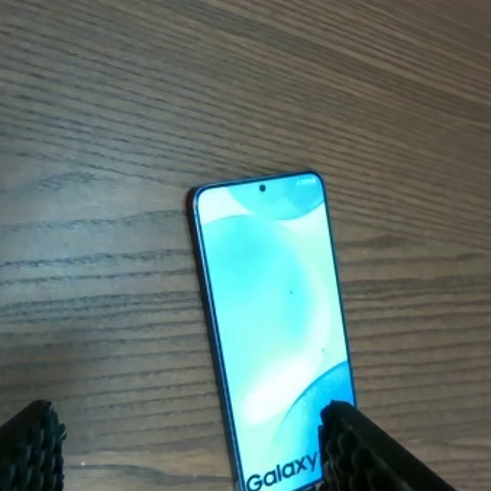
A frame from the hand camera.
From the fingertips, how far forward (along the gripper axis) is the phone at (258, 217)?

0.143m more.

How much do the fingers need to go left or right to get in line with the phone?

0.040m to the right or so.

